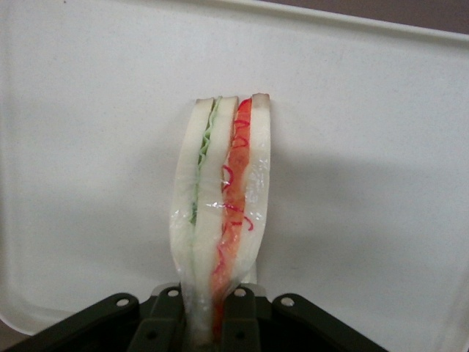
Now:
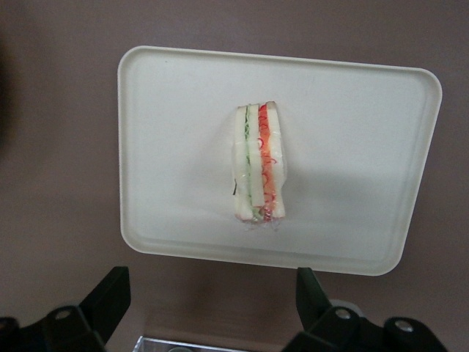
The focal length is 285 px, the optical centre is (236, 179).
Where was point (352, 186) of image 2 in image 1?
[390, 249]
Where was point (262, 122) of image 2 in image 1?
[239, 133]
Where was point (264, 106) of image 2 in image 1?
[248, 102]
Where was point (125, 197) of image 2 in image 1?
[1, 242]
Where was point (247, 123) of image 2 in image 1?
[208, 132]
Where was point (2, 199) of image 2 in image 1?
out of view
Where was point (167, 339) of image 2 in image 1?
out of view
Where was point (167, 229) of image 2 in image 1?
[75, 296]
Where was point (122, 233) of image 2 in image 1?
out of view
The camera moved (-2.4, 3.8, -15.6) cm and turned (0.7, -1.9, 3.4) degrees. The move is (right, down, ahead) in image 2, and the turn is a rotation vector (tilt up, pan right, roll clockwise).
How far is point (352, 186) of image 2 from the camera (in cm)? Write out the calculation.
Same point in image 1: (390, 249)
Lens distortion: small
Corrected for the turn = (390, 249) rotated by (-0.7, 1.9, -3.4) degrees = (407, 244)
Shift in y = 244 - 186 = 58 px
Pixels from centre = 244 - 179 = 65 px
Depth = (focal length * move down - pixels from centre * move ahead) / shift = (285 * 3.8 - 65 * (-15.6)) / 58 = (1083 - (-1014)) / 58 = 2097 / 58 = 36.2 cm
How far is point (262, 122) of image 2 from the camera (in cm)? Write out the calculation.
Same point in image 1: (239, 133)
Lens distortion: small
Corrected for the turn = (239, 133) rotated by (-0.7, 1.9, -3.4) degrees = (246, 136)
Shift in x = 246 - 262 = -16 px
Pixels from centre = 246 - 236 = 10 px
Depth = (focal length * move right - pixels from centre * move ahead) / shift = (285 * (-2.4) - 10 * (-15.6)) / (-16) = (-684 - (-156)) / (-16) = -528 / (-16) = 33.0 cm
